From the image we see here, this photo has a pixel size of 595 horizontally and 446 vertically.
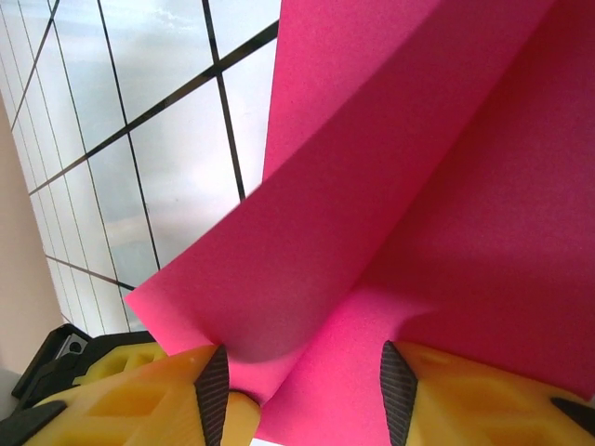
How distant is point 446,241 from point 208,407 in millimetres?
64

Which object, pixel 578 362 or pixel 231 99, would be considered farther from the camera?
pixel 231 99

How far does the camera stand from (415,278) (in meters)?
0.09

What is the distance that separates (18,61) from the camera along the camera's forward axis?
396mm

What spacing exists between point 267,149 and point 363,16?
47 millimetres

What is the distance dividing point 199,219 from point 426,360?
11.3 centimetres

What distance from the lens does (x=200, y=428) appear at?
0.250 ft

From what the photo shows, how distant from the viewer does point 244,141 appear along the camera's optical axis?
0.404 feet

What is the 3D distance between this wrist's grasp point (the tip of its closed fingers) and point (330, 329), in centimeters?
1.9

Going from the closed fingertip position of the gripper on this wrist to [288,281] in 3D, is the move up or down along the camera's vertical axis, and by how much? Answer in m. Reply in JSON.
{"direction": "up", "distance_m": 0.021}

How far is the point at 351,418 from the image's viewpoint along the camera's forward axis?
0.11m

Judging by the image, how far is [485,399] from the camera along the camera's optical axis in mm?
70

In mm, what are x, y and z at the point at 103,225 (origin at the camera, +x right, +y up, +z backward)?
(-149, 1, -282)

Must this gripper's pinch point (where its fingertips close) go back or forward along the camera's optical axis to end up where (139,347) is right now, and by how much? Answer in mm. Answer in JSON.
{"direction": "forward", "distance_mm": 53}

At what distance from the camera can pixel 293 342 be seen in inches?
4.11

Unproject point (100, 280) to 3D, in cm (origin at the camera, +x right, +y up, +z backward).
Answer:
(-17.9, -4.8, -33.2)

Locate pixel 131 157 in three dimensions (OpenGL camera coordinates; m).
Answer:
(-0.093, 0.039, -0.205)

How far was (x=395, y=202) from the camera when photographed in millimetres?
83

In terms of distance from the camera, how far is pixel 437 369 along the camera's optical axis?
0.07 metres

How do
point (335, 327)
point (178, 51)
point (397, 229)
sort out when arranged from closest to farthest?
point (397, 229), point (335, 327), point (178, 51)

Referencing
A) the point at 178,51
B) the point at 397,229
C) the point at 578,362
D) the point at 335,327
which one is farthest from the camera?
the point at 178,51

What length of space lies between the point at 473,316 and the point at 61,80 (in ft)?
1.07

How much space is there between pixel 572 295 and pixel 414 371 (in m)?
0.03

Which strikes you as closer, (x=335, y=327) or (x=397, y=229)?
(x=397, y=229)

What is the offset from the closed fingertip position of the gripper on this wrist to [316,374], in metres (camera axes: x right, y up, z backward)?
(0.004, -0.014, -0.027)

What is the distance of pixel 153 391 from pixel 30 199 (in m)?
0.67

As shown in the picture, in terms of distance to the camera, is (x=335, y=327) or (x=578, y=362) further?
(x=335, y=327)
